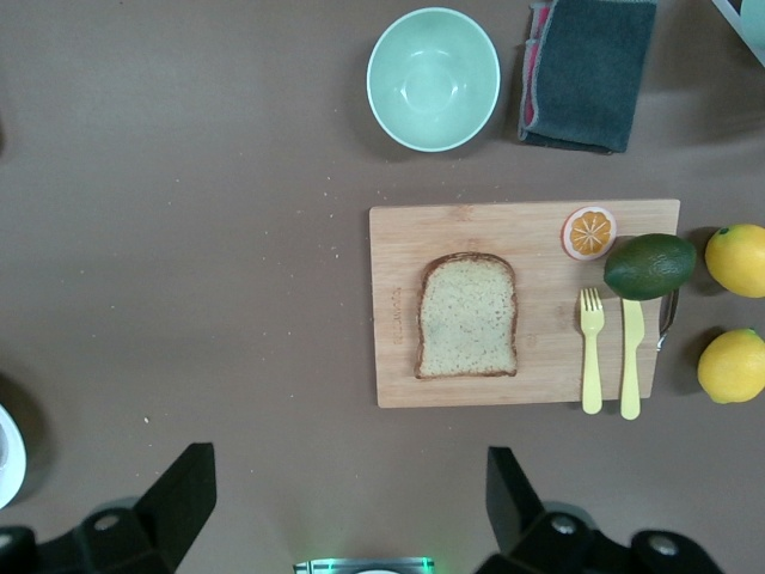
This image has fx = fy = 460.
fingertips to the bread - 360 millimeters.
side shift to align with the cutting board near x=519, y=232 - Right by 157 millimeters.
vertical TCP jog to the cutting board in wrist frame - Up by 81 millimeters.
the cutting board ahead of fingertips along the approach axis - 340 millimeters.
